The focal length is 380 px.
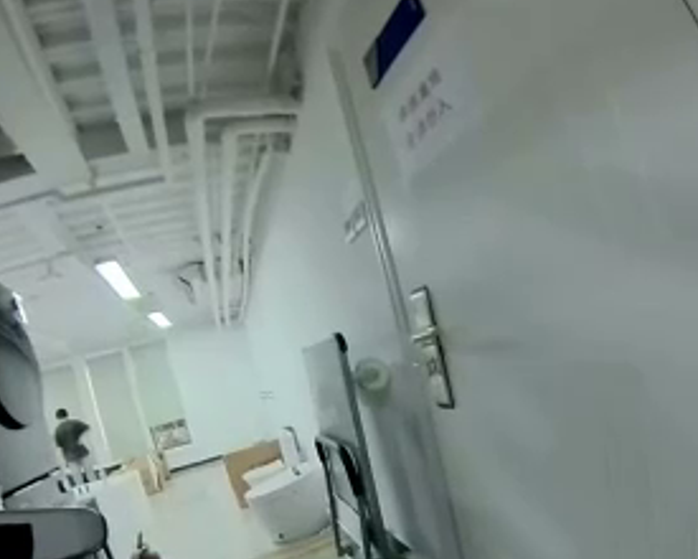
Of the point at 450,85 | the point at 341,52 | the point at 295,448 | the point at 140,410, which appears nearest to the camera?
the point at 450,85

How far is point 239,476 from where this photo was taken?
3.467 metres

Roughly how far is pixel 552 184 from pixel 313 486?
102.55 inches

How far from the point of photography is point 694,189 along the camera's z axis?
15.04 inches

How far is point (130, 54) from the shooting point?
140.2 cm

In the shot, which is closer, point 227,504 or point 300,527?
point 300,527

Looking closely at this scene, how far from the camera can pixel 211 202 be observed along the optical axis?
256.0 centimetres

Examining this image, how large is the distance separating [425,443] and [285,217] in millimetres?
1683

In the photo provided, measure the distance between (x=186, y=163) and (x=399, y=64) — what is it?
1845 millimetres

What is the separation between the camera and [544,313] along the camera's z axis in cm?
63.2

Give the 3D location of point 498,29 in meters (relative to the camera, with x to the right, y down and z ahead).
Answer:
(0.258, -0.472, 0.646)

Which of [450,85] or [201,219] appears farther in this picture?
[201,219]

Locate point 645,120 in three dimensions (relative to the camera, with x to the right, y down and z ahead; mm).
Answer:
(386, -235, 432)

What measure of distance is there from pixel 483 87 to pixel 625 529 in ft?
2.791

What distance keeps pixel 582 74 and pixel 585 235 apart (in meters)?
0.247

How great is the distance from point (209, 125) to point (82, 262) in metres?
1.932

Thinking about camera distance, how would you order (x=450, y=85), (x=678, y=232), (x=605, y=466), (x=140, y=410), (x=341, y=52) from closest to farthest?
(x=678, y=232), (x=605, y=466), (x=450, y=85), (x=341, y=52), (x=140, y=410)

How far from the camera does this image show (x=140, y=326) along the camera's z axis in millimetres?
4839

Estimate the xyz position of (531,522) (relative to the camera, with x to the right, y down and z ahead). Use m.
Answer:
(0.405, 0.524, 0.675)

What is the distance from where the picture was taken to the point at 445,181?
2.817ft

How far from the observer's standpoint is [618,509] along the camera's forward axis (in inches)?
18.73

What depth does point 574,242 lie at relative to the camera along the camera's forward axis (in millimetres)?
563

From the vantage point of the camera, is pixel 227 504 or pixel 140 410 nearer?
pixel 227 504
